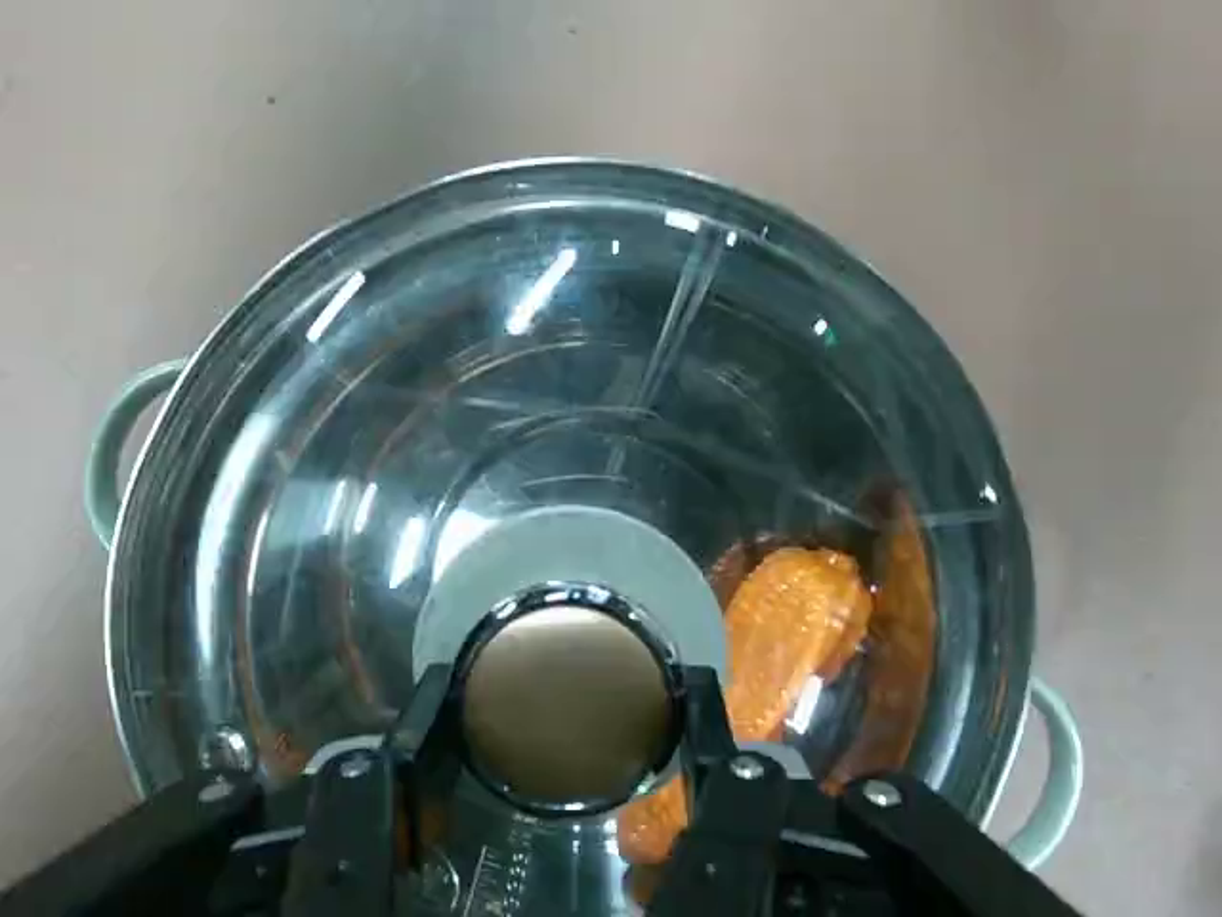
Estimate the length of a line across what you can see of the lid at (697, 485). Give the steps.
True span ≈ 21.3 cm
Endpoints: (138, 468), (1014, 496)
Span in the image = √((1014 - 138)² + (496 - 468)²) = 876 px
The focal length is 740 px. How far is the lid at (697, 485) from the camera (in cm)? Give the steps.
Distance = focal length × true span / span in the image = 740 × 21.3 / 876 = 18.0 cm
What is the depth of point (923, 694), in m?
0.193
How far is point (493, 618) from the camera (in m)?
0.135
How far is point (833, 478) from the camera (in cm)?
19.8
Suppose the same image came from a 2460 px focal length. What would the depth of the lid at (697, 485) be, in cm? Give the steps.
Distance = focal length × true span / span in the image = 2460 × 21.3 / 876 = 59.8 cm
